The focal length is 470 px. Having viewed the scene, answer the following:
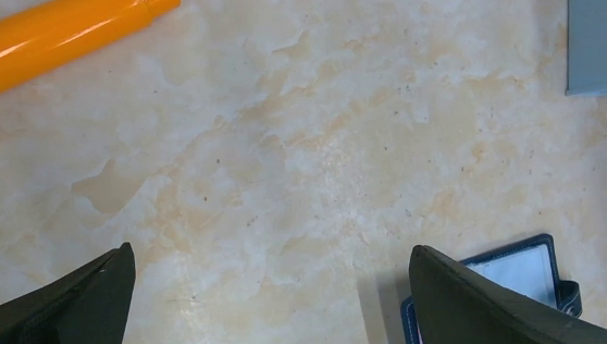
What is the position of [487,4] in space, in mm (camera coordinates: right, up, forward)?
(133, 121, 357)

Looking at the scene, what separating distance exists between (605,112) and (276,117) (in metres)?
0.27

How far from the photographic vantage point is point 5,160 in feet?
0.85

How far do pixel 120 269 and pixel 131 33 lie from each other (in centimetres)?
17.8

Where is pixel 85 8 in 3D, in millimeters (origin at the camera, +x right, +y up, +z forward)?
(-116, 87, 245)

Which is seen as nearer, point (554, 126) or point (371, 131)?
point (371, 131)

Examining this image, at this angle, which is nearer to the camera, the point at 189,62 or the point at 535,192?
the point at 189,62

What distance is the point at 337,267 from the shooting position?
12.83 inches

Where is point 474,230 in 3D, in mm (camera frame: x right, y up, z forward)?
(128, -44, 359)

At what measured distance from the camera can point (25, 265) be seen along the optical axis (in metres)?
0.26

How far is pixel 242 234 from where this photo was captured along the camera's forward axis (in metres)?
0.30

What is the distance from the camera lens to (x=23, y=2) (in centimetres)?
26.1

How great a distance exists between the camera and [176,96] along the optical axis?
28.9 cm

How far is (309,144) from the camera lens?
317 millimetres

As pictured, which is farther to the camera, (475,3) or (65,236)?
(475,3)

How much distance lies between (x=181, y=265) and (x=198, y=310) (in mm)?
33

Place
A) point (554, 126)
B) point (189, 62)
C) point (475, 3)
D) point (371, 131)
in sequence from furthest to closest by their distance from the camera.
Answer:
point (554, 126), point (475, 3), point (371, 131), point (189, 62)

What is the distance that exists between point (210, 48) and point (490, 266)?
253 mm

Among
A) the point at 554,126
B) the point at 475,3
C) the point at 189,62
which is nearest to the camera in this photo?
the point at 189,62

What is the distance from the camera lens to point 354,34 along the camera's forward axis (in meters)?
0.33

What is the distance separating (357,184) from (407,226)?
1.98 inches

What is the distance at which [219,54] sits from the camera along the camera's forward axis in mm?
297

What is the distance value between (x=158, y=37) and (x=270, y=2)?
0.07 m
